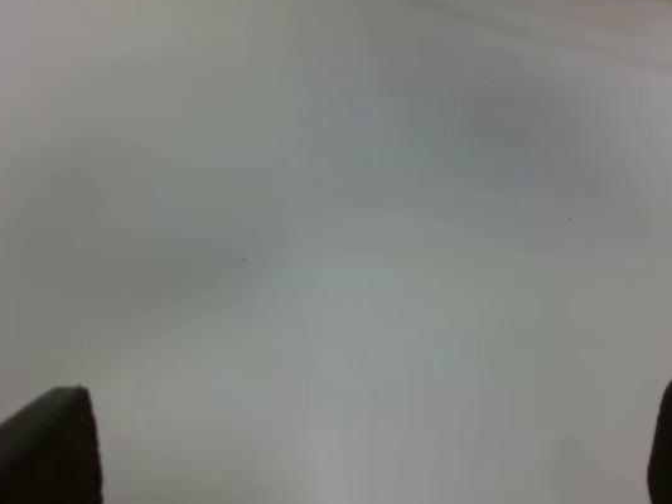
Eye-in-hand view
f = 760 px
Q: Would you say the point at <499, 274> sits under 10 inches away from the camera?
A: No.
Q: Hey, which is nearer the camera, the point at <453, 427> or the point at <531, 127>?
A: The point at <453, 427>.
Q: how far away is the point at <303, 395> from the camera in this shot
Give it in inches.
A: Approx. 16.0 inches.
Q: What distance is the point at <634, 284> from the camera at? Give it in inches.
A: Approx. 17.9 inches.
